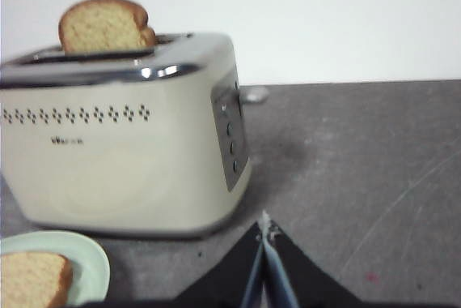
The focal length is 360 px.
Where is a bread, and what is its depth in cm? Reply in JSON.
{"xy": [98, 23], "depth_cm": 37.9}
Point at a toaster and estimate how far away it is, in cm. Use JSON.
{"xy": [124, 141], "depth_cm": 31.4}
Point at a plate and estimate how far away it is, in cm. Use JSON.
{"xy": [85, 254], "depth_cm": 35.3}
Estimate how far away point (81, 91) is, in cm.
29.7
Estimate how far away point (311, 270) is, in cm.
9.4
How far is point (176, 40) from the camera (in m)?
0.373
